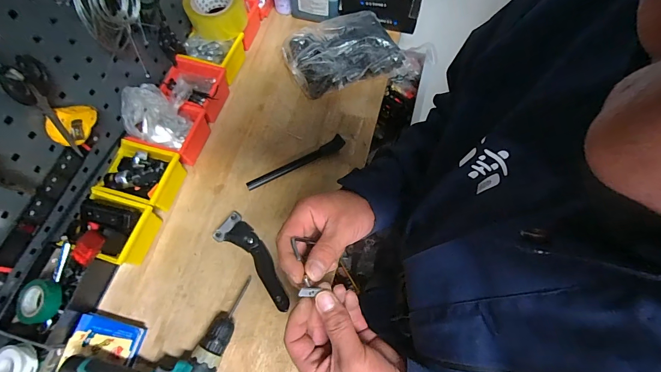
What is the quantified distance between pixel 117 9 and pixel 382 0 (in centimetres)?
52.6

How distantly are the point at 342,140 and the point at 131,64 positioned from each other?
428 millimetres

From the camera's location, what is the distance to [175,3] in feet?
2.25

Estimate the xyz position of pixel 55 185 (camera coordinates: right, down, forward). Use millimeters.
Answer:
(-443, 0, 529)

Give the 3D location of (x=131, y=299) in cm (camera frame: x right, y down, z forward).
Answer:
(-34.3, 19.5, 56.5)

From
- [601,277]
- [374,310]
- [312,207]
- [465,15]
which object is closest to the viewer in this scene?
[601,277]

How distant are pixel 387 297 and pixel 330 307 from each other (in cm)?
17.8

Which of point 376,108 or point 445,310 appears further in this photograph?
point 376,108

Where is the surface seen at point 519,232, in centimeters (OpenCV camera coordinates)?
(12.9, 3.2, 22.3)

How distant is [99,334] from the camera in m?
0.52

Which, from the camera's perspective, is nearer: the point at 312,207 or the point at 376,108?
the point at 312,207

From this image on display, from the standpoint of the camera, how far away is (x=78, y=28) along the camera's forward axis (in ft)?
1.66

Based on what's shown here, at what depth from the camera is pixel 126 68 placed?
61.7 cm

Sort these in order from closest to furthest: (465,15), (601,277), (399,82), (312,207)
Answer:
(601,277) < (312,207) < (465,15) < (399,82)

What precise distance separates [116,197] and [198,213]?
0.14 m

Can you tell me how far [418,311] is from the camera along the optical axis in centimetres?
31.1

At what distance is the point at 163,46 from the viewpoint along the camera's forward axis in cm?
66.2

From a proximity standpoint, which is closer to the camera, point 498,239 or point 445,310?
point 498,239

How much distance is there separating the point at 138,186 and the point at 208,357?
31.9cm

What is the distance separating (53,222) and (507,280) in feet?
2.16

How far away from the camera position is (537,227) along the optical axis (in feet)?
0.70

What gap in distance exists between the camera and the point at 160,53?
2.250 feet

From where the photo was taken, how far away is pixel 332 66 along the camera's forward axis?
70.0 centimetres
